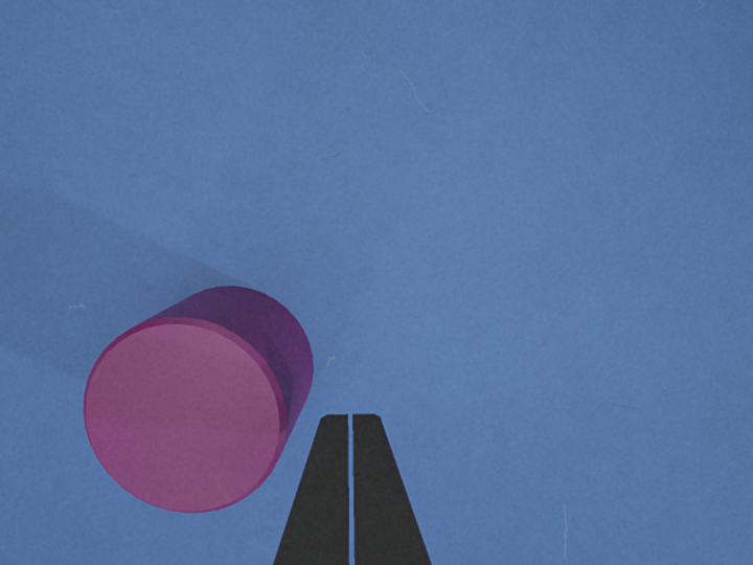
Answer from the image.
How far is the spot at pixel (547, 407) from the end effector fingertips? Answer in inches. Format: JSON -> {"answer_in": 2}
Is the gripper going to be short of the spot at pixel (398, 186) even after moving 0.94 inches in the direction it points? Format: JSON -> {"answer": true}
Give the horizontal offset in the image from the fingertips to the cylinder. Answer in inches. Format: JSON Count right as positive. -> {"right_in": -1}
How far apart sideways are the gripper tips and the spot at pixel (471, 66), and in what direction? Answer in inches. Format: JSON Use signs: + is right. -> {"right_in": 1}
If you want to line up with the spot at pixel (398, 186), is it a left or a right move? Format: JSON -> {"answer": "right"}
